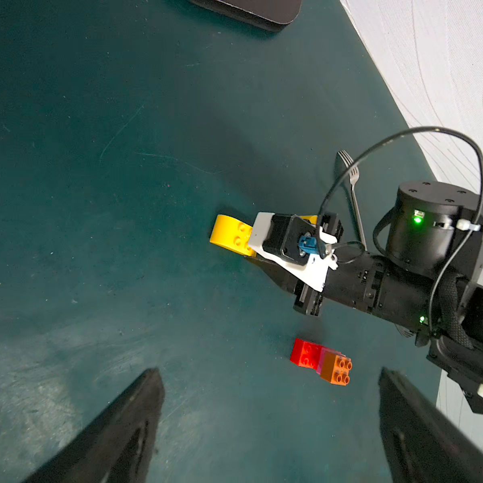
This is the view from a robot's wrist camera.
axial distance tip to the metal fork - 412 mm
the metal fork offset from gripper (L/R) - right by 122 mm
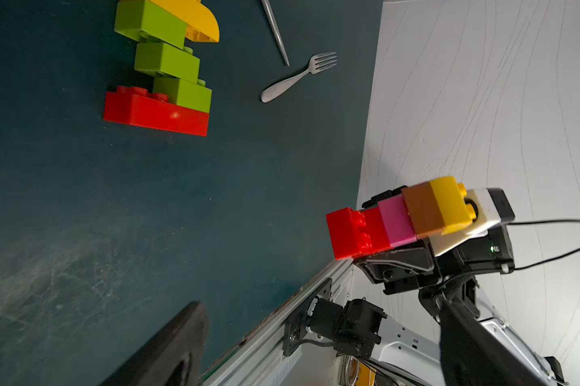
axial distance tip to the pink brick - 102 mm
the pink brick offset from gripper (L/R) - right by 58 mm
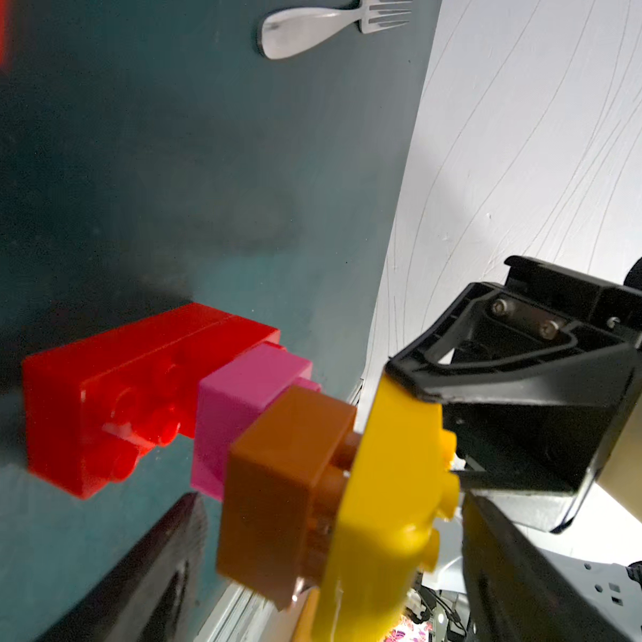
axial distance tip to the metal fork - 142 mm
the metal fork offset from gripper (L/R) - left by 16 mm
